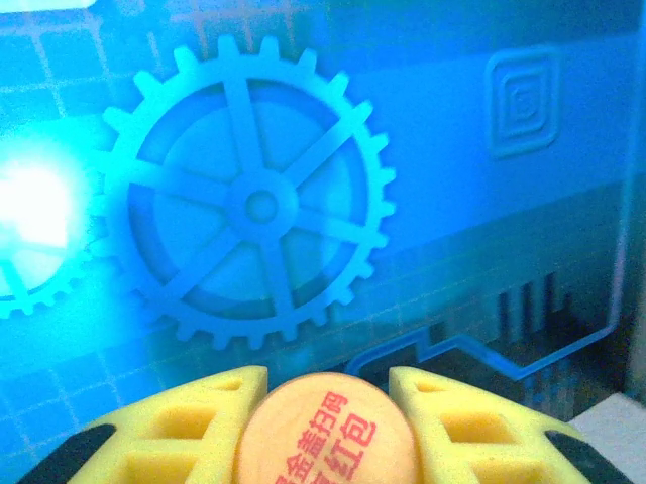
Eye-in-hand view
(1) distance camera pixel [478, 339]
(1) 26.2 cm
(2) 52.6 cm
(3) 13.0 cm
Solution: 2
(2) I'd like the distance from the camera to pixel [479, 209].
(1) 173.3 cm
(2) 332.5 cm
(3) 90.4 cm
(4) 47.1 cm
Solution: 4
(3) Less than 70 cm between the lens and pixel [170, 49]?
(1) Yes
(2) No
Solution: 1
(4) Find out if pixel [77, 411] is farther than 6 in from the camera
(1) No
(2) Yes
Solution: 2
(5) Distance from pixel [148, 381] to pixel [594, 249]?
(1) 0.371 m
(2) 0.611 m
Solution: 2
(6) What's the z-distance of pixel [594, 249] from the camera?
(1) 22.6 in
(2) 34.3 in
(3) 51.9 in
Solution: 1
